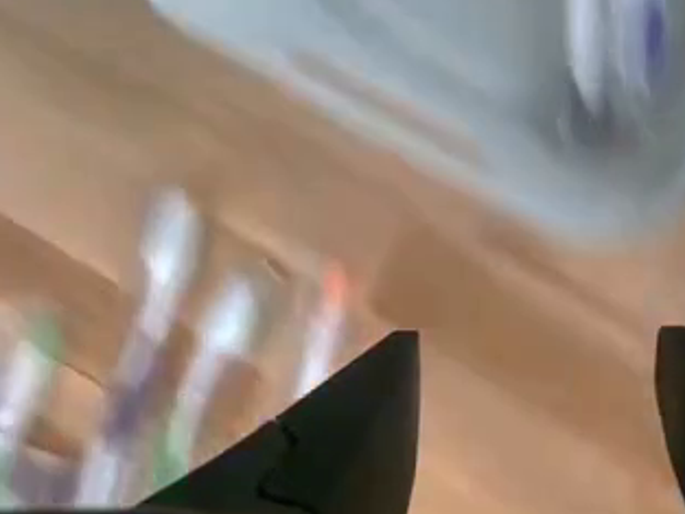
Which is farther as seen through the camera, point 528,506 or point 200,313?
point 200,313

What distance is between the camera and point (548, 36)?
8.05 inches

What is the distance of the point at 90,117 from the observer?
0.896 feet

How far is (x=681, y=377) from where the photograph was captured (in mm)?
87

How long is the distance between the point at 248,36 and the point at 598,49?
9.7 cm

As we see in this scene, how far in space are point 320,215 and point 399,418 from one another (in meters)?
0.167

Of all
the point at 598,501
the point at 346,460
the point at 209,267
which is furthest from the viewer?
the point at 209,267

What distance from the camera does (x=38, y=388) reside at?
1.017 ft

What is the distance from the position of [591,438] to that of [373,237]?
10.3cm

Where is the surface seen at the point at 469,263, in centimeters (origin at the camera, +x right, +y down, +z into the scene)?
(4.3, 0.2, 23.6)

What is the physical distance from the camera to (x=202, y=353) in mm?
281

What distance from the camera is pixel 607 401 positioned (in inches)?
9.08

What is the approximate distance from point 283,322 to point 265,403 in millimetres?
34

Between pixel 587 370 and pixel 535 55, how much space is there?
0.106m

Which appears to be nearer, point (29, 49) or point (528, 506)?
point (528, 506)

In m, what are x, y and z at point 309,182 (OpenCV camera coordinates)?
(-0.010, -0.026, 0.250)

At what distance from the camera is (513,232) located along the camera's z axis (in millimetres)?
228

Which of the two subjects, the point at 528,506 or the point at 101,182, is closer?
the point at 528,506

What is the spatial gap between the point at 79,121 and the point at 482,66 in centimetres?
14.9

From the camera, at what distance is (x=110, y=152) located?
274 mm

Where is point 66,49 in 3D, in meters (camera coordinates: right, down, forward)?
(-0.095, -0.074, 0.270)

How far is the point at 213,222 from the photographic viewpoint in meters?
0.266

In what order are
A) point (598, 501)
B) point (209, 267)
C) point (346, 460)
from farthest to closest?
point (209, 267)
point (598, 501)
point (346, 460)
